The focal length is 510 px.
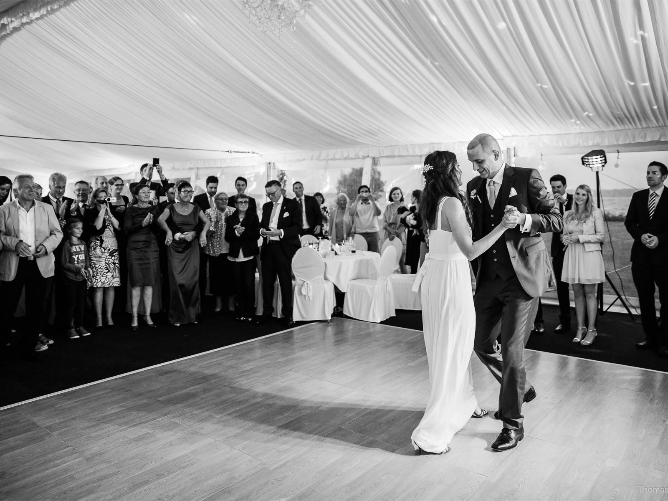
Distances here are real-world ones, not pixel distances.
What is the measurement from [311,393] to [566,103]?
15.5ft

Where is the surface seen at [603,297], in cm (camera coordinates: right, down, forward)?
(363, 63, 689)

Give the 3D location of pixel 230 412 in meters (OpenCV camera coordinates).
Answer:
(-0.67, 1.05, 3.28)

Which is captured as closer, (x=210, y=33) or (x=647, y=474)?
(x=647, y=474)

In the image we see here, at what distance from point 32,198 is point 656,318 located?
6.13m

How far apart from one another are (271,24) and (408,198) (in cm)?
490

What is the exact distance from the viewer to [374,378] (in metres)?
3.97

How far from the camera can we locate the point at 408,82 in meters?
6.40

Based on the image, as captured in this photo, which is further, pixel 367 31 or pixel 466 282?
pixel 367 31

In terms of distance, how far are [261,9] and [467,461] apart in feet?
14.7

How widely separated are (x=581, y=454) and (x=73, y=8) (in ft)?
22.3

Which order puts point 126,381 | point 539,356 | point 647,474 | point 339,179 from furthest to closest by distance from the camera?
point 339,179, point 539,356, point 126,381, point 647,474

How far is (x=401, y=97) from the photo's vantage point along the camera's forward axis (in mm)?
6857

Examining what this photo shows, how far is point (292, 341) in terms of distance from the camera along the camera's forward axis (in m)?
5.13

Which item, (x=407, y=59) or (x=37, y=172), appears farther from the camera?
(x=37, y=172)

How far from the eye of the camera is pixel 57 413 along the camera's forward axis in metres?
3.25

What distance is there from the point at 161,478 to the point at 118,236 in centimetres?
422

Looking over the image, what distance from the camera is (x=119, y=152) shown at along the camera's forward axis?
12019mm

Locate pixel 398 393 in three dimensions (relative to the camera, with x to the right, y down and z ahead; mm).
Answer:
(463, 1024, 3620)

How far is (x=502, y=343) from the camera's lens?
2.73 metres

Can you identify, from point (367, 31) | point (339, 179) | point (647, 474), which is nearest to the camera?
point (647, 474)

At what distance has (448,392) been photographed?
2.70 meters

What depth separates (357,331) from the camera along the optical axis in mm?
5574
